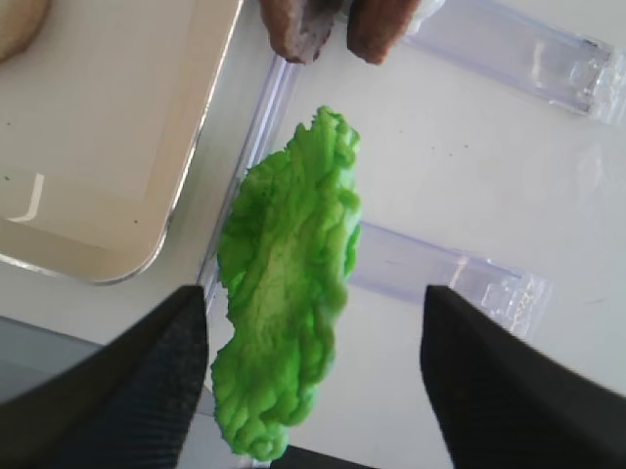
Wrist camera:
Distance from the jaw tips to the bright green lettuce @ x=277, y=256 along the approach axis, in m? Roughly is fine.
0.06
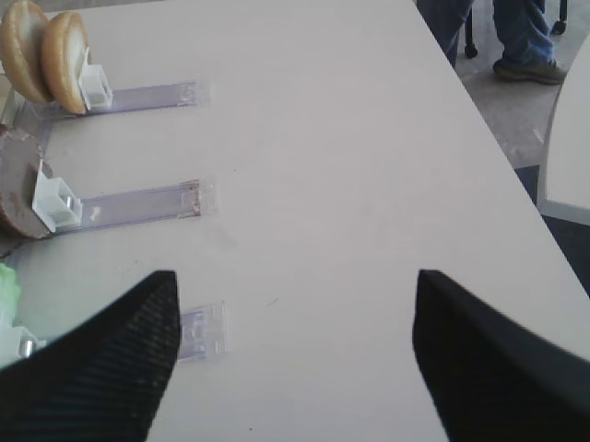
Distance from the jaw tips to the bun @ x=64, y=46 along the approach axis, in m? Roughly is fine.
0.33
